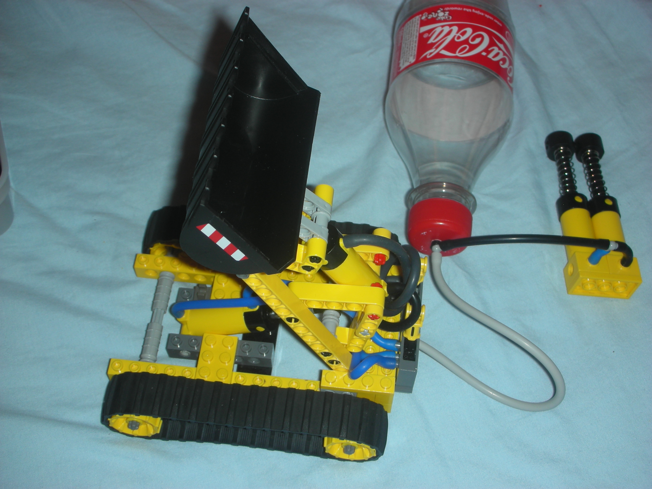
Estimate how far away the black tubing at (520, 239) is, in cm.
47.8
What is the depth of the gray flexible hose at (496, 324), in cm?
46.3
